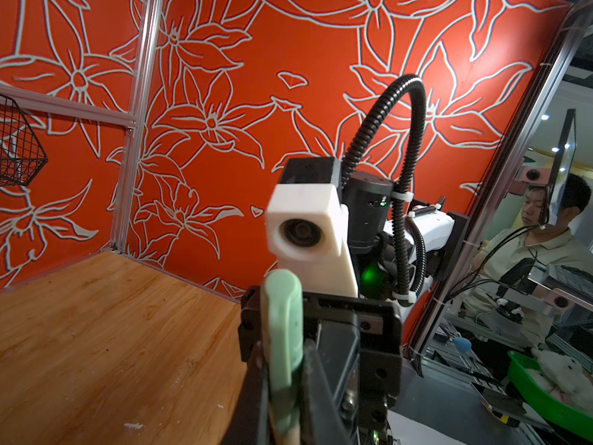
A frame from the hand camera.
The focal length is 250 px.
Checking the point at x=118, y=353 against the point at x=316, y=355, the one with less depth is the point at x=316, y=355.
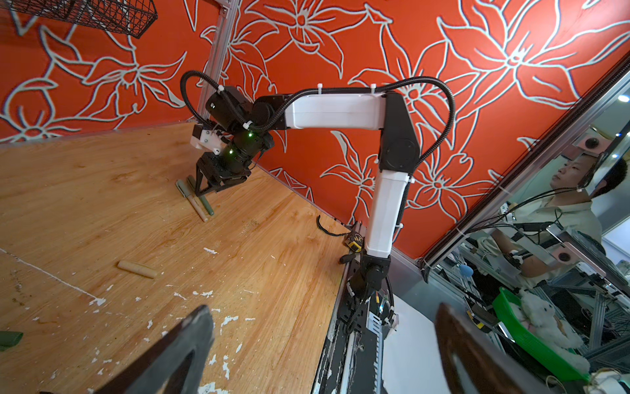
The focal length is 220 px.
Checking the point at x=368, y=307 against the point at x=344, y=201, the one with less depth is the point at x=368, y=307.
